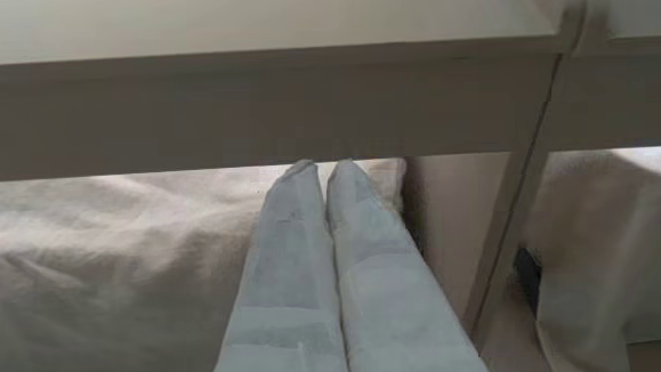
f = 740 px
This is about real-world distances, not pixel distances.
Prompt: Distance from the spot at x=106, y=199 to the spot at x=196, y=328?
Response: Approx. 6.6 inches.

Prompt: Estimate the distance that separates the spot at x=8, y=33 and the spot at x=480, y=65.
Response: Approx. 12.0 inches.

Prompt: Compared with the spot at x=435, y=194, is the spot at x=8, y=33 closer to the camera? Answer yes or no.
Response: Yes.

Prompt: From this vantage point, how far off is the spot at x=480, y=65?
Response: Approx. 19.5 inches.

